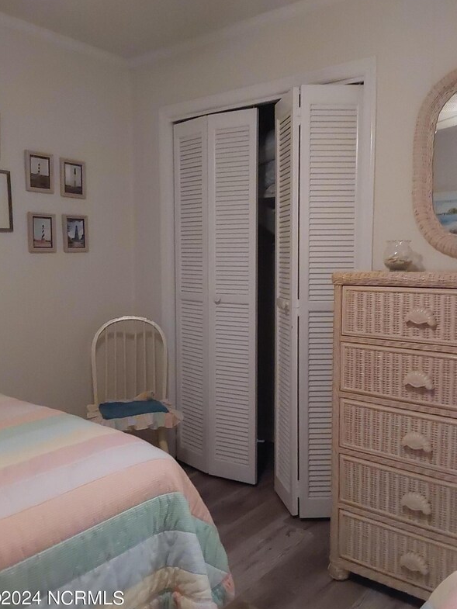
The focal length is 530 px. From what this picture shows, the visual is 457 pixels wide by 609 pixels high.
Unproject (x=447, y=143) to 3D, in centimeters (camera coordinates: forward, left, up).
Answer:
(218, -91, 67)

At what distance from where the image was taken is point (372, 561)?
204 centimetres

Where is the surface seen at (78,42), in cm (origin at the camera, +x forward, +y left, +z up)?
(295, 84, 147)

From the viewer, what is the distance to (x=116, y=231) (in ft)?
10.8

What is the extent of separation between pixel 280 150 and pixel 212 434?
163 centimetres

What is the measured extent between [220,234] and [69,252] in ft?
2.87

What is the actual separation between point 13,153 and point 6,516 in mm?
2096

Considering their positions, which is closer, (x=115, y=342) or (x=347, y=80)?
(x=347, y=80)

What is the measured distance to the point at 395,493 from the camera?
77.4 inches

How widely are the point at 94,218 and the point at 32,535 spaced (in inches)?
89.3

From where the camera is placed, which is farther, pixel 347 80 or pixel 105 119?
pixel 105 119

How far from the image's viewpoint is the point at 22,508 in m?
1.21

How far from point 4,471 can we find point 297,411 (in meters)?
1.49

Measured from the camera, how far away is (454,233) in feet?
7.15

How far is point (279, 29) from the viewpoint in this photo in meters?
2.64

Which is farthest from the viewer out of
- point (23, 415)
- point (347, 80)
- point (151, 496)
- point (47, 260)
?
point (47, 260)

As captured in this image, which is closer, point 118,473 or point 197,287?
point 118,473

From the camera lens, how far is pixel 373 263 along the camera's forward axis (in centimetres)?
243

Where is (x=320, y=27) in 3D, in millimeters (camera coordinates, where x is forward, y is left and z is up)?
(2506, -439, 1328)

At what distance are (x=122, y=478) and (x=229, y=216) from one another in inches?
71.1

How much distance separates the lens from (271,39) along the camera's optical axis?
267 cm

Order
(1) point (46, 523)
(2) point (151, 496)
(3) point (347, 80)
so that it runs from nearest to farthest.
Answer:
(1) point (46, 523), (2) point (151, 496), (3) point (347, 80)

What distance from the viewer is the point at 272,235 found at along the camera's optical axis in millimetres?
3540
